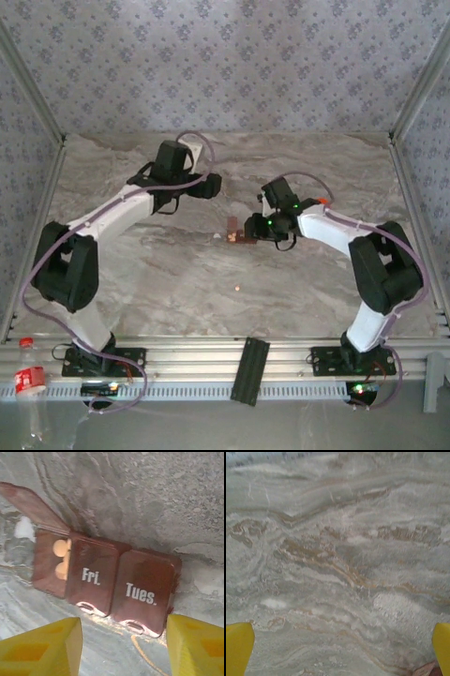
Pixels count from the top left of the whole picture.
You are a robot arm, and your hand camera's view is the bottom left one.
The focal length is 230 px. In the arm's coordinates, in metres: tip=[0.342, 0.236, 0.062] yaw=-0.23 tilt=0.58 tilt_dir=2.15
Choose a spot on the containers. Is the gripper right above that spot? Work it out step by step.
Containers: at (110, 577)
Going straight down, the gripper lands at: (145, 607)
Error right in the picture ≈ -0.019 m
Error up in the picture ≈ 0.014 m
Picture right, in the arm's axes = (cos(yaw), sin(yaw)) = (cos(-0.23), sin(-0.23)) = (0.974, -0.228)
Picture up, in the arm's axes = (-sin(yaw), cos(yaw)) = (0.228, 0.974)
Move = error right × picture right + error up × picture up = -0.019 × (0.974, -0.228) + 0.014 × (0.228, 0.974) = (-0.015, 0.018) m
Target = tip + move = (0.342, 0.236) + (-0.015, 0.018) = (0.327, 0.254) m
Length of the move = √((-0.015)² + 0.018²) = 0.023 m
Lined up (within 0.02 m)? 0.023 ≥ 0.02, so no
